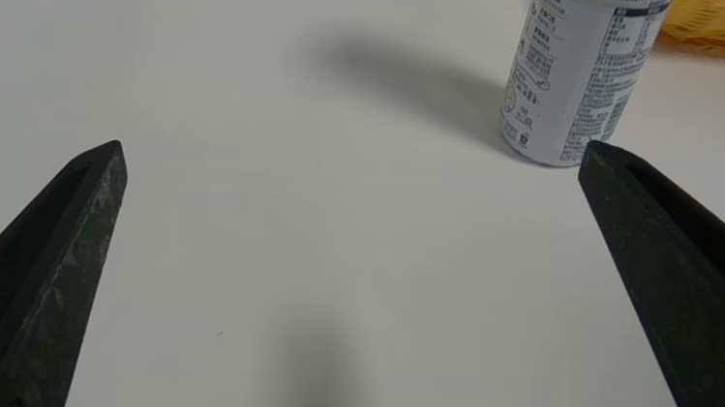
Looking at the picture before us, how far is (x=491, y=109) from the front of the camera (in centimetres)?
31.6

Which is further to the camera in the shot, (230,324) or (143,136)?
(143,136)

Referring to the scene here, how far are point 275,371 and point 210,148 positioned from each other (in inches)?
4.55

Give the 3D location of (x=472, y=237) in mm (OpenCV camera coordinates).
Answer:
(43, 13, 256)

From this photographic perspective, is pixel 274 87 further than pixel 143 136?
Yes

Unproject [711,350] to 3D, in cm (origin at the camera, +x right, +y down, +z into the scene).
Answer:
(4.7, 2.0, 9.0)

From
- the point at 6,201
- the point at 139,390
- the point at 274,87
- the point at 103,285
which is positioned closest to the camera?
the point at 139,390

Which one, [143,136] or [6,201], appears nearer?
[6,201]

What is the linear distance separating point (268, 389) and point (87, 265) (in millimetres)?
118

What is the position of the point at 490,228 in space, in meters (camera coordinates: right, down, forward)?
(0.051, 0.010, 0.260)

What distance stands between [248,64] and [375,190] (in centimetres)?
11.2

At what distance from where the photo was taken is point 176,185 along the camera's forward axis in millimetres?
263

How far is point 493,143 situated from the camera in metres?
0.297

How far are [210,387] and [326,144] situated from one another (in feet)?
0.415

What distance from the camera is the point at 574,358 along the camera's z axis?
0.223m

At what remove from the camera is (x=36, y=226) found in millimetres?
91

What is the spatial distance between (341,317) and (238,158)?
0.307 ft

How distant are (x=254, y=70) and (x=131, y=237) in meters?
0.123

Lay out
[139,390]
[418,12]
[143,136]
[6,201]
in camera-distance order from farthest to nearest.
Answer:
[418,12] → [143,136] → [6,201] → [139,390]

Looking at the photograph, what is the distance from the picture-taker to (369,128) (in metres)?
0.298

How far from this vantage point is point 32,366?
3.01 inches

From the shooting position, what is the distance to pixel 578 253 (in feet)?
0.837

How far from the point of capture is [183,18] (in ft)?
1.164
